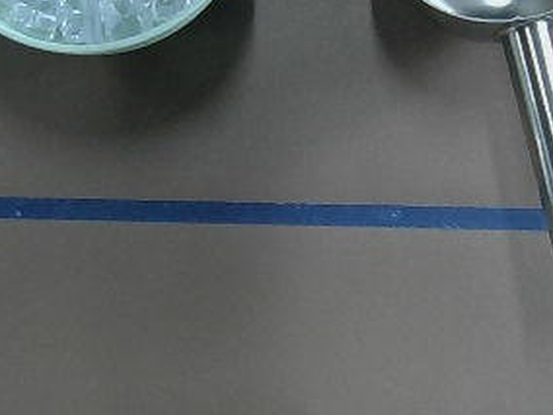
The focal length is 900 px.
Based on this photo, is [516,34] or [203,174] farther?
[203,174]

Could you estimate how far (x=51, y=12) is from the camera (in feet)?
1.24

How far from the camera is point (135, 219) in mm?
407

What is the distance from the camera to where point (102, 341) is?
0.40 m

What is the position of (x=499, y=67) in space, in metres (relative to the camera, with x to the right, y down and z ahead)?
(0.100, -0.063, 0.400)

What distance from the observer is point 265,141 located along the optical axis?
15.95 inches

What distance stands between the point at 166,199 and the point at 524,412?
18.4 cm

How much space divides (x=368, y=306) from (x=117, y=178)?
12.7 cm

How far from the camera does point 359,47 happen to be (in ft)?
1.33

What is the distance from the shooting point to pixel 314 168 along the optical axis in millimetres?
403

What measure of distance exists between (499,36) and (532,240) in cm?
9.3

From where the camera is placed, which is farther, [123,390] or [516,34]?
[123,390]

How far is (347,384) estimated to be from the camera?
39.5 cm

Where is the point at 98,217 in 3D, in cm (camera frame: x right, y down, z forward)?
(-8.0, 0.4, 40.8)

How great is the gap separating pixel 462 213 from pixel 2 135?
210mm

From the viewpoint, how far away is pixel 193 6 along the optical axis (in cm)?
35.4

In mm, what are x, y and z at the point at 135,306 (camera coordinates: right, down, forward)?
(-63, 44, 404)

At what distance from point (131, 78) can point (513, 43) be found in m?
0.17

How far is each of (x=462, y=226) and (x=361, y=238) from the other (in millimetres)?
45

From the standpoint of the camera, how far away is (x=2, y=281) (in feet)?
1.34

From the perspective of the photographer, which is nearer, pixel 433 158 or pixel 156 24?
pixel 156 24
